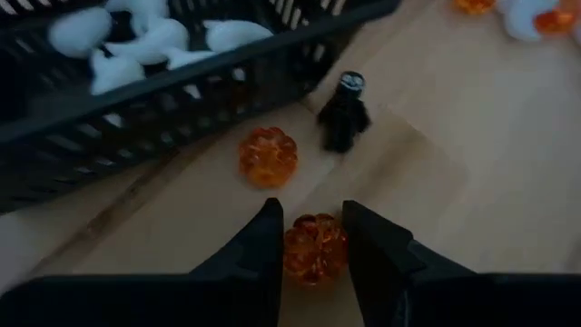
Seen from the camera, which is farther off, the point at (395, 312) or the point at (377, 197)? the point at (377, 197)
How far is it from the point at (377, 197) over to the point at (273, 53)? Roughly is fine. 7cm
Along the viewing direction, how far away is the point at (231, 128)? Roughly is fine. 12cm
